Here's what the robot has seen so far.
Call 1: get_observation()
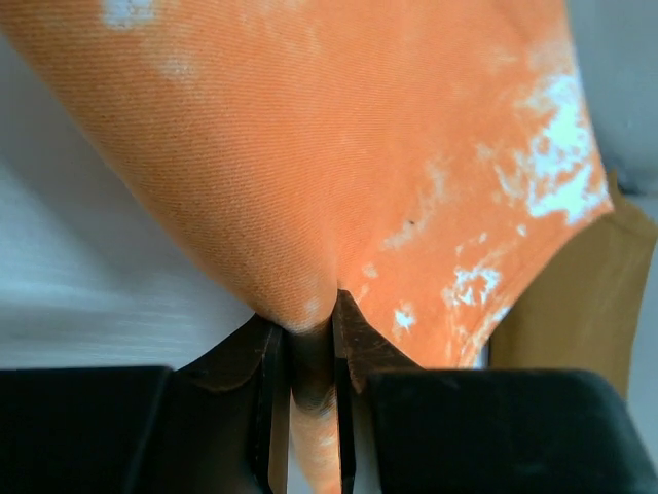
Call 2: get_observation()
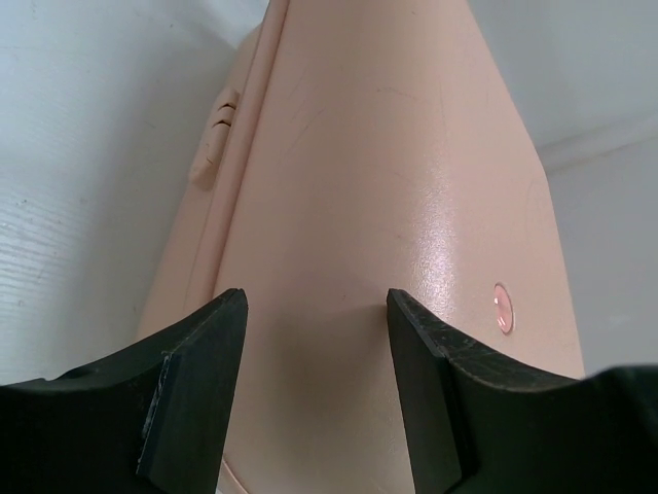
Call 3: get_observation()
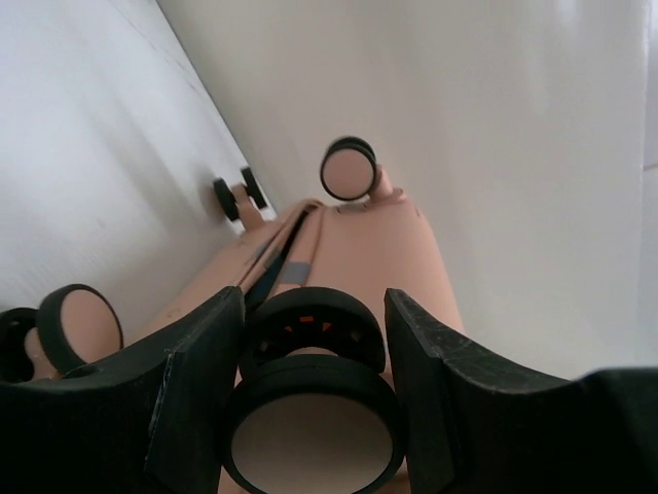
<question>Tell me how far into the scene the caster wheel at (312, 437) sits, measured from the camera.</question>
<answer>About 10.6 centimetres</answer>
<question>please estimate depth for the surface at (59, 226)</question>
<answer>About 27.4 centimetres</answer>
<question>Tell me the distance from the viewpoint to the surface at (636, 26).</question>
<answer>About 47.7 centimetres</answer>
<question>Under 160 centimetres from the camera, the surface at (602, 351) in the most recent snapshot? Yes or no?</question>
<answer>Yes</answer>
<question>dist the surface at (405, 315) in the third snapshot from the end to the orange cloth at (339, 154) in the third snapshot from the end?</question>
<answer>About 7.9 centimetres</answer>
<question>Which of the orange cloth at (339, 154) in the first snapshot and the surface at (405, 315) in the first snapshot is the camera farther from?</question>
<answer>The surface at (405, 315) in the first snapshot</answer>
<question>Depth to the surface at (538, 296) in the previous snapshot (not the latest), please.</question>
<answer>About 27.7 centimetres</answer>
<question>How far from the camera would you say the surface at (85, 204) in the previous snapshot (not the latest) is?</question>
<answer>About 26.6 centimetres</answer>
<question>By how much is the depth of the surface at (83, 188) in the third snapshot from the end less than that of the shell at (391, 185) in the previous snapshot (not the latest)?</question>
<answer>4.9 centimetres</answer>
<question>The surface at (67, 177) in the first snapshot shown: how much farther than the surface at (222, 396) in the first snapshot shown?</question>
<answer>About 8.6 centimetres</answer>
